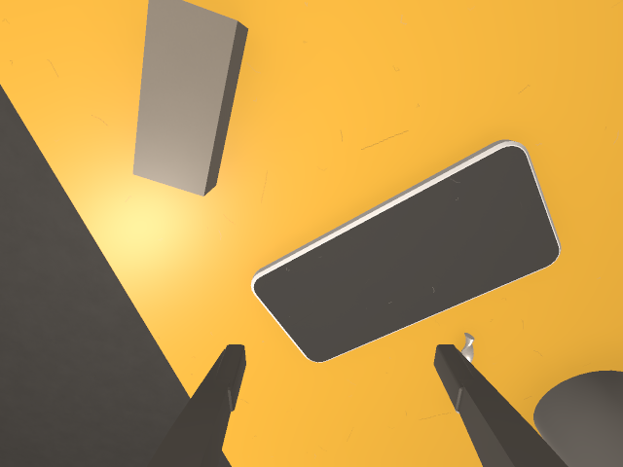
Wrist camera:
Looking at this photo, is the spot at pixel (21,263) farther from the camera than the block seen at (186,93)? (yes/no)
Yes
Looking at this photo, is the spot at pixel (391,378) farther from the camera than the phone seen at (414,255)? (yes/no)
Yes
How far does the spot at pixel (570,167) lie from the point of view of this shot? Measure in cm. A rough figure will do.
Around 16 centimeters
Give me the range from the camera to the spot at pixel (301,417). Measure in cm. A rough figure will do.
Around 24 centimeters
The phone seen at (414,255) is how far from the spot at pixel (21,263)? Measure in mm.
Around 1157 millimeters
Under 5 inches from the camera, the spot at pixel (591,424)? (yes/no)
No
